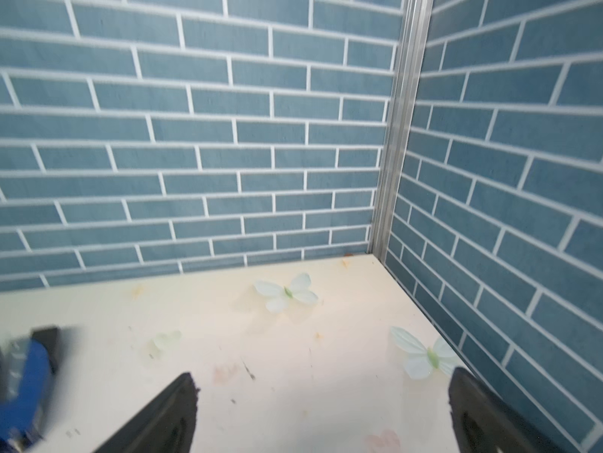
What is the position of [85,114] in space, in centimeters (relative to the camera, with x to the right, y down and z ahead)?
(-31.7, -15.2, 39.8)

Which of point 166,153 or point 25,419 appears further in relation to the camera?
point 166,153

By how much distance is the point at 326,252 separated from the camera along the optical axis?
1.856 ft

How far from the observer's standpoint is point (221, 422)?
268mm

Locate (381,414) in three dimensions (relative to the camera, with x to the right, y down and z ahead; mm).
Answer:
(90, 196, 273)

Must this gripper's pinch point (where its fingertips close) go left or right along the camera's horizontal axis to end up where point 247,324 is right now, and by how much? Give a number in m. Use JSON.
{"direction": "left", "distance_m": 0.088}

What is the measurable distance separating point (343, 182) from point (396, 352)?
0.297 m

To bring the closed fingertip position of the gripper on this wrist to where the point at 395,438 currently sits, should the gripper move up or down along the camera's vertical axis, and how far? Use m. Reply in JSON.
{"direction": "down", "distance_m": 0.152}

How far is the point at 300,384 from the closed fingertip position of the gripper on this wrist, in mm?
246

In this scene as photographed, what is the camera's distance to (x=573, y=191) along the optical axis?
0.230 metres

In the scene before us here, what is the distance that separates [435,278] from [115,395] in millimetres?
465

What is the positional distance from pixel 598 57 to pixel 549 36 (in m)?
0.055

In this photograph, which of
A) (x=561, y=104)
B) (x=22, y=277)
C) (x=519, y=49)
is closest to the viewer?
(x=561, y=104)

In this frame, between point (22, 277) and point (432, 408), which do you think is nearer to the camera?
point (432, 408)

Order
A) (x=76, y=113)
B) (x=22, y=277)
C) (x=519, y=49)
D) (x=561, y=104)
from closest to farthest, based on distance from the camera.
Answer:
(x=561, y=104) < (x=519, y=49) < (x=76, y=113) < (x=22, y=277)

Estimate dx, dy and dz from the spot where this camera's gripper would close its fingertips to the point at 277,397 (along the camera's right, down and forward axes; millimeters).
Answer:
(-33, 132, 198)

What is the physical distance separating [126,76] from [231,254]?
0.313 m

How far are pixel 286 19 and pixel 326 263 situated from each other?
15.61 inches

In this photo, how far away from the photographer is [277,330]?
37.8cm

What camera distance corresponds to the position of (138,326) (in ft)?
1.253

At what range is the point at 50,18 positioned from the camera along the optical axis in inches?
13.66

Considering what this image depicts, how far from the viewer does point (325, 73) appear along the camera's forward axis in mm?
428

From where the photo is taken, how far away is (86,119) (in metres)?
0.400

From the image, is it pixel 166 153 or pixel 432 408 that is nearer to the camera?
pixel 432 408

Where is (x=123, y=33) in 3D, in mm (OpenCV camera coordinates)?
(-240, -242, 365)

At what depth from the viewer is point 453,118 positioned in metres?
0.365

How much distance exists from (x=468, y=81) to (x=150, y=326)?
555mm
